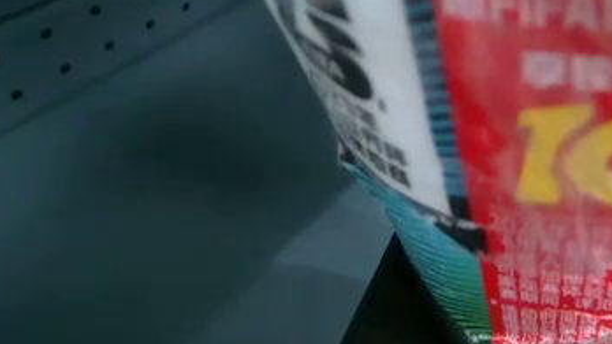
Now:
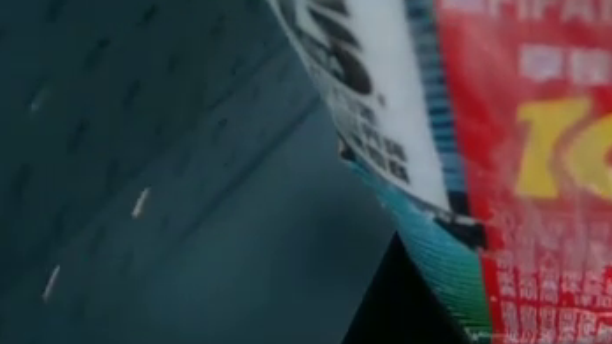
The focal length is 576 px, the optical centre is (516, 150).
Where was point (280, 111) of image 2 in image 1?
[161, 14]
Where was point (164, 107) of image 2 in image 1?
out of view
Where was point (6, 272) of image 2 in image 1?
out of view
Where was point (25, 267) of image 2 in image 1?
out of view
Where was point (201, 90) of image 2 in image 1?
out of view
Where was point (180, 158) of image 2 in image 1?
[40, 30]
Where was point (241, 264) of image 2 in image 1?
[90, 146]
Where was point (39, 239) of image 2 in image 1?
out of view
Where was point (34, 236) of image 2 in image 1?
out of view
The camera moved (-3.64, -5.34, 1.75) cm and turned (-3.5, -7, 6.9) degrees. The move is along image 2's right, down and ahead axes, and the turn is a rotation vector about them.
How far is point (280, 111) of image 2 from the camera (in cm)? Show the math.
Match in image 1: (161, 14)
Lens distortion: small
Corrected for the turn = (161, 14) rotated by (3.5, 7, -6.9) degrees = (233, 24)
Parallax in y = 24 - 111 = -87 px
Pixels from centre = 24 - 150 = -126 px
Depth = (focal length × move down - pixels from centre × move ahead) / parallax = (576 × (-5.34) - (-126) × 1.75) / (-87) = (-3075.84 - (-220.5)) / (-87) = -2855.34 / (-87) = 32.8 cm
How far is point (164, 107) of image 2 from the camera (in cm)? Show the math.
Match in image 1: out of view, so can't triangulate
Estimated depth ≈ 26.2 cm
